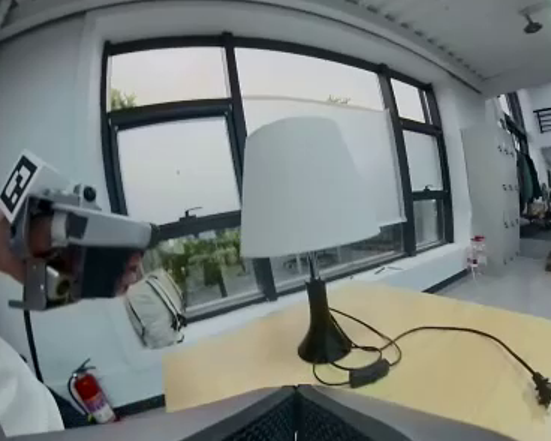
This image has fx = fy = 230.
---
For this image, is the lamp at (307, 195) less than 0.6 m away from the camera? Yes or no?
yes

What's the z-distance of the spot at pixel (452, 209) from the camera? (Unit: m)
The camera is 2.48 m from the spot at pixel (452, 209).

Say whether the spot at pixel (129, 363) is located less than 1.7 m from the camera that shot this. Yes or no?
yes

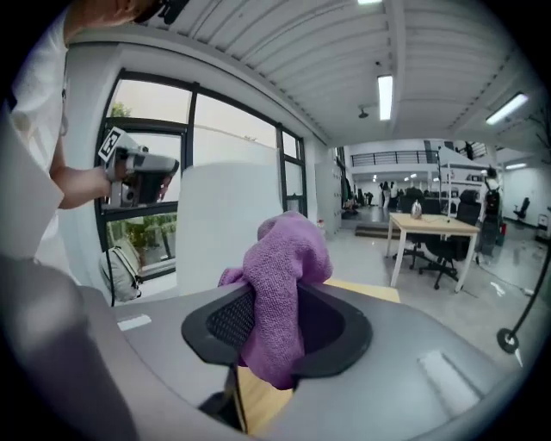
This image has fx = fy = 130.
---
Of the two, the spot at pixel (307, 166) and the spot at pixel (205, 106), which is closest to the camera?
The spot at pixel (205, 106), by the look of it.

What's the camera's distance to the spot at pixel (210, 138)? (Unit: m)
Depth: 1.38 m.

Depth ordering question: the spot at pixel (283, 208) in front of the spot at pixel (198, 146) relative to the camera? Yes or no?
no

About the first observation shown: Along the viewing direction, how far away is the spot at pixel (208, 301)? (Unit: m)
I'd estimate 1.60 m.

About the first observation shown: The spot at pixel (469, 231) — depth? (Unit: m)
The spot at pixel (469, 231) sits about 2.26 m away.

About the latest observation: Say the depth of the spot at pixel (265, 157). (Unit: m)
That's 2.16 m.

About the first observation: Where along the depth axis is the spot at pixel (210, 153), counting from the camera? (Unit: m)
1.65 m, roughly.

